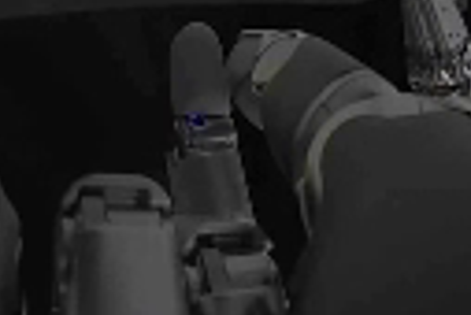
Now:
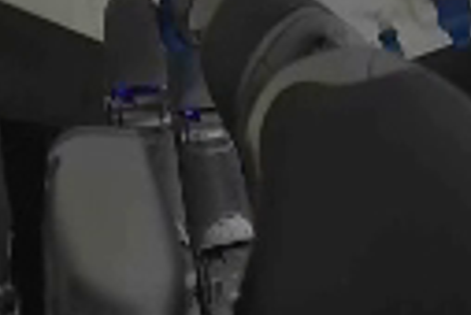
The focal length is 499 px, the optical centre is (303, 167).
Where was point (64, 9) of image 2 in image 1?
out of view
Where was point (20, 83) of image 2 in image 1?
out of view
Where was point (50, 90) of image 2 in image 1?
out of view
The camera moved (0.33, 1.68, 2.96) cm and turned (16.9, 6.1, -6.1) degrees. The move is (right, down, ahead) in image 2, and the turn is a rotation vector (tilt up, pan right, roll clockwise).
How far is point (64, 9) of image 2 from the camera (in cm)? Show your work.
Same point in image 1: out of view, so can't triangulate
Estimated depth ≈ 22.6 cm
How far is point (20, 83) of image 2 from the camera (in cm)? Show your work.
Same point in image 1: out of view, so can't triangulate
Estimated depth ≈ 28.6 cm
